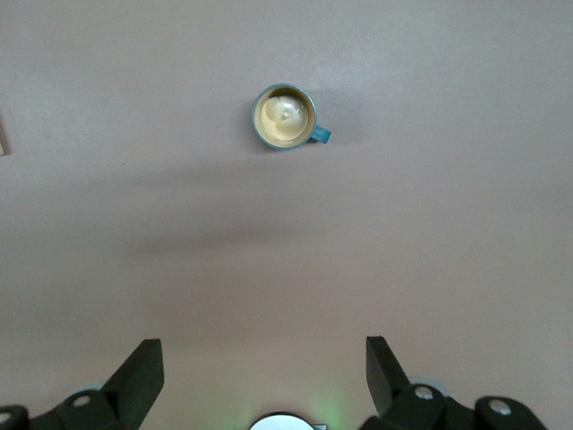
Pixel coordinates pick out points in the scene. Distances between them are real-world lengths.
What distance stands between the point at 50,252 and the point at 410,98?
0.65 m

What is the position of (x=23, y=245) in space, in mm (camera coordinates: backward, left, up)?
(-592, 458, -51)

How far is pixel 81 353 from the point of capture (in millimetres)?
652

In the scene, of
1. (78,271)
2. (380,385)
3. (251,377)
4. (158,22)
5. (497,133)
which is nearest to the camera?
(380,385)

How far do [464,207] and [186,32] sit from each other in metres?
0.51

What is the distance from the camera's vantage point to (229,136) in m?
0.54

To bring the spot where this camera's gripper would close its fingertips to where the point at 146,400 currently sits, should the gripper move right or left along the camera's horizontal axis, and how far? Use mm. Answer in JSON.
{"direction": "left", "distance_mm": 43}

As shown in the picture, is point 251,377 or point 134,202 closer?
point 134,202

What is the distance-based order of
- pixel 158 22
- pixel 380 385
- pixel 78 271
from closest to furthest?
pixel 380 385 < pixel 158 22 < pixel 78 271

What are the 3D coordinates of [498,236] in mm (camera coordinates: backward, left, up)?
(-580, -353, -35)

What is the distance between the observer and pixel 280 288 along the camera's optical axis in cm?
61.1

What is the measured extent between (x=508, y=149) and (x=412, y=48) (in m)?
0.22

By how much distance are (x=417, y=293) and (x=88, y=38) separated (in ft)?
2.17

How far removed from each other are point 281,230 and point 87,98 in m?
0.36

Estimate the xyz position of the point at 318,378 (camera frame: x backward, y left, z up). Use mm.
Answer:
(-662, -57, -311)

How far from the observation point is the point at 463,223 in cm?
57.4

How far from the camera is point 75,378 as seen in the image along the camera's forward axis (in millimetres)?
668

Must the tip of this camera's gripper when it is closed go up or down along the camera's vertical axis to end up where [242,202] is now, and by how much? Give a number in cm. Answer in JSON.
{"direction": "up", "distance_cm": 8.2}

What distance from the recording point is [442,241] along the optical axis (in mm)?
584

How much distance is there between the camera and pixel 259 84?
51.6 centimetres

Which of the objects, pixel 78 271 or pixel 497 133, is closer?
pixel 497 133

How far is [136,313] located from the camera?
24.70 inches

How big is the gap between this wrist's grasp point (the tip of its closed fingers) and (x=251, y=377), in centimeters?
56.2

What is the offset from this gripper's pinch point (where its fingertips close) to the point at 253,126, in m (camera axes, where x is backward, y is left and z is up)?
(-0.336, 0.040, 0.189)

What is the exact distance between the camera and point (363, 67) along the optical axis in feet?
1.67

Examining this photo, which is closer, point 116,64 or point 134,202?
point 116,64

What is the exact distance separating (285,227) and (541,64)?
0.45 m
